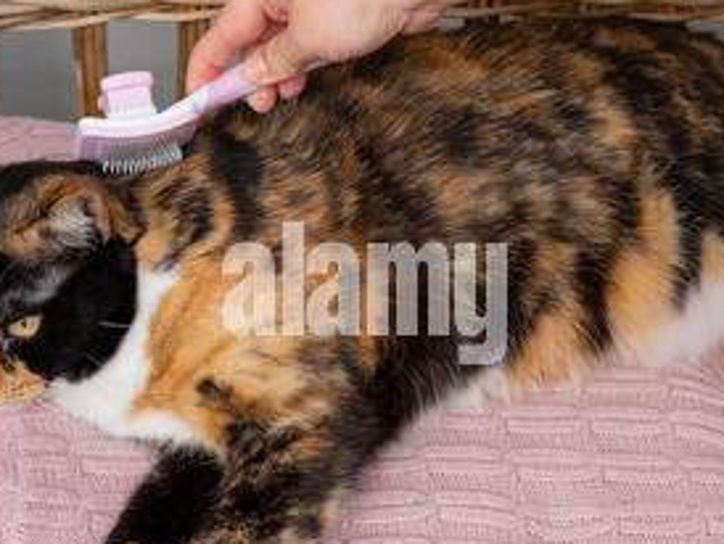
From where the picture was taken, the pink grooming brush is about 980 mm away.
